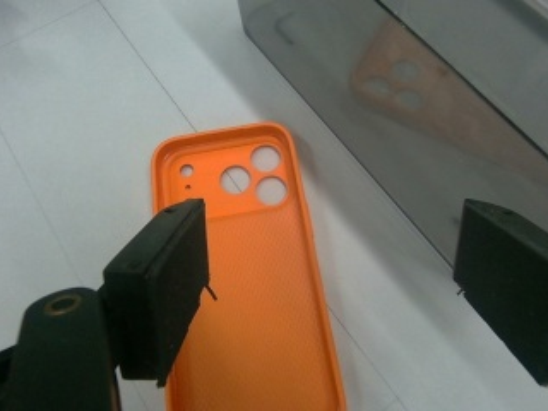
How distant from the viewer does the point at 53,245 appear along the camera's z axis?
20.0 centimetres

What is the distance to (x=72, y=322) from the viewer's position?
0.206 feet

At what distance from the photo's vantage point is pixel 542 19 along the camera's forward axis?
22.9 cm

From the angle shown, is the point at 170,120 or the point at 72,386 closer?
the point at 72,386

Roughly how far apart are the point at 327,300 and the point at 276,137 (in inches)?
3.60

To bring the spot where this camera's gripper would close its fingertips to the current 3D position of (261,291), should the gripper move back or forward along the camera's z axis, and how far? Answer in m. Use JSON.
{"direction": "forward", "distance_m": 0.069}

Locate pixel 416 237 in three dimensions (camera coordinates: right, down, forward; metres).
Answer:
(0.073, 0.016, 0.186)

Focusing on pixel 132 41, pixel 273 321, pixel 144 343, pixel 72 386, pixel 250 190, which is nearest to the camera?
pixel 72 386

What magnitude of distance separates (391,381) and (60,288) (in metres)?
0.166

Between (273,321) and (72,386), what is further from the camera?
(273,321)

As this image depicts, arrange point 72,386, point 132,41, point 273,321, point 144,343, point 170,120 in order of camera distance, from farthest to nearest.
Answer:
1. point 132,41
2. point 170,120
3. point 273,321
4. point 144,343
5. point 72,386

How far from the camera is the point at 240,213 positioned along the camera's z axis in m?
0.195

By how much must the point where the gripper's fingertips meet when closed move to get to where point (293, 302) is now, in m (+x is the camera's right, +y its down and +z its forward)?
(-0.006, 0.038, 0.066)

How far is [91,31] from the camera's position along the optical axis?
252mm

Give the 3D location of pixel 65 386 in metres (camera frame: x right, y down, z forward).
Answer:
(-0.028, 0.024, 0.051)

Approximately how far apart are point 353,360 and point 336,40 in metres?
0.141

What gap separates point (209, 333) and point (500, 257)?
13.5cm

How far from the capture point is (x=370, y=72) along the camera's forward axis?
0.140 metres

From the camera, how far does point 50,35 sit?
253 millimetres

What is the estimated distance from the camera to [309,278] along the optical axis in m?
0.181

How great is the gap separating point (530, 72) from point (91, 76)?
271 mm

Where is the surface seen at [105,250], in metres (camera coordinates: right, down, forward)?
(-0.087, 0.023, 0.197)

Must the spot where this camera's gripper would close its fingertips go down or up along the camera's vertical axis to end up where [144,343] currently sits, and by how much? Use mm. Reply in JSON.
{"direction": "down", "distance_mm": 18}

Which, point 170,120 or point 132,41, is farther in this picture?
point 132,41

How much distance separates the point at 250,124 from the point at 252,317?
3.93 inches

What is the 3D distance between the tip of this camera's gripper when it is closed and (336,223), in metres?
0.084

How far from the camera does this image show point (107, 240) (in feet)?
0.653
